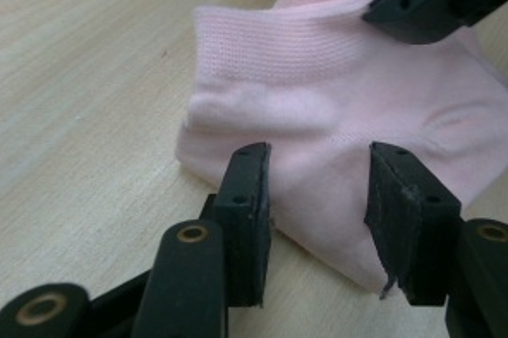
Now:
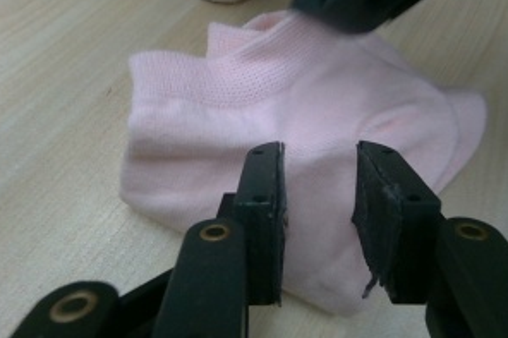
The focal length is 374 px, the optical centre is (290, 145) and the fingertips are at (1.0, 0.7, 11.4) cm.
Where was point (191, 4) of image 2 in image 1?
out of view
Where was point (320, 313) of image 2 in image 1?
[352, 286]
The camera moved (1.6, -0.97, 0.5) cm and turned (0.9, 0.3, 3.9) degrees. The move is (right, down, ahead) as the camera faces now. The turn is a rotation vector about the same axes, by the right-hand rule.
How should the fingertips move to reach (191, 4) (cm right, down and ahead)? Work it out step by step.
In image 1: out of view, so can't triangulate
Depth ≈ 15.7 cm
Right of the camera = (x - centre x) · depth / focal length = (191 - 290) · 15.7 / 374 = -4.2 cm
Down from the camera = (y - centre y) · depth / focal length = (4 - 145) · 15.7 / 374 = -5.9 cm
Offset = (right, down, depth) - fingertips = (-4.2, -5.9, 15.7) - (1.0, 0.7, 11.4) = (-5.2, -6.6, 4.3) cm
Between the fingers? no
